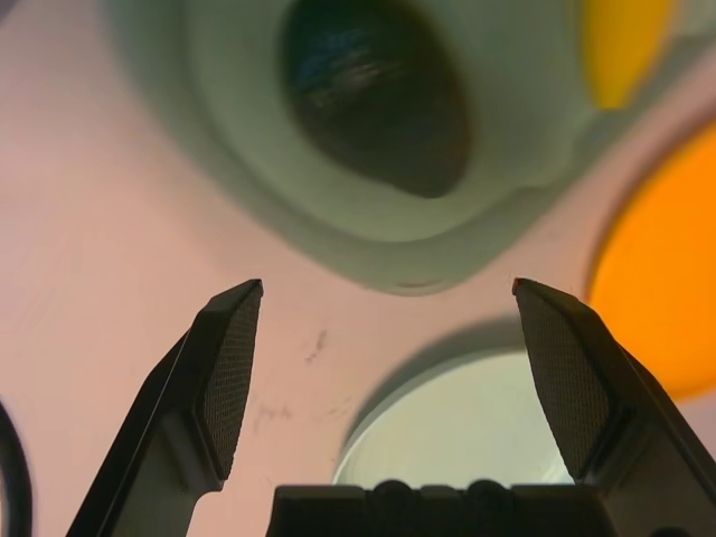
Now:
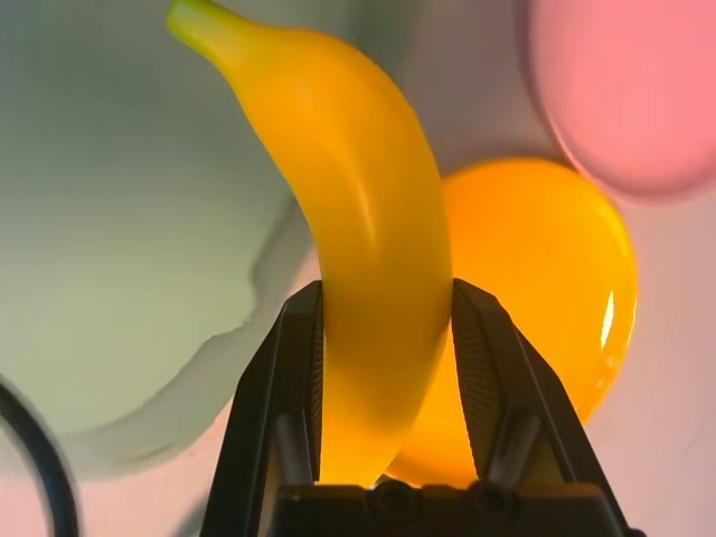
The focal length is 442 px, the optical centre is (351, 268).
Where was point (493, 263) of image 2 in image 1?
out of view
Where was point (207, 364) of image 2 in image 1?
[514, 223]
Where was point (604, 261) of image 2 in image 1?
out of view
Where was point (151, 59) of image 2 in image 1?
out of view
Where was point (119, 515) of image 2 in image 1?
[365, 345]
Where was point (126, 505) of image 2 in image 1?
[376, 338]
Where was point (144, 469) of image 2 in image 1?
[408, 308]
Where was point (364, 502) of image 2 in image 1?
on the gripper
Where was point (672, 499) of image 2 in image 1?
out of view
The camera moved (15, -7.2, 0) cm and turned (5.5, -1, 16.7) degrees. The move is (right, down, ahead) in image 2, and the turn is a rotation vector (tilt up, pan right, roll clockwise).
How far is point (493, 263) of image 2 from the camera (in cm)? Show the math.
Same point in image 1: out of view, so can't triangulate
Depth by eye: about 24.3 cm
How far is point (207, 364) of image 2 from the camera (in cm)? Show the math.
Same point in image 1: (514, 223)
Lens distortion: small
With the camera's turn undone = (514, 223) rotated by (-5.5, 1, -16.7) degrees = (507, 219)
Disparity in x = 507 - 207 = 300 px
Pixels from centre = 507 - 351 = 156 px
Depth = (focal length * move right - pixels from centre * move ahead) / disparity = (442 * 15 - 156 * 0) / 300 = (6630 - 0) / 300 = 6630 / 300 = 22.1 cm
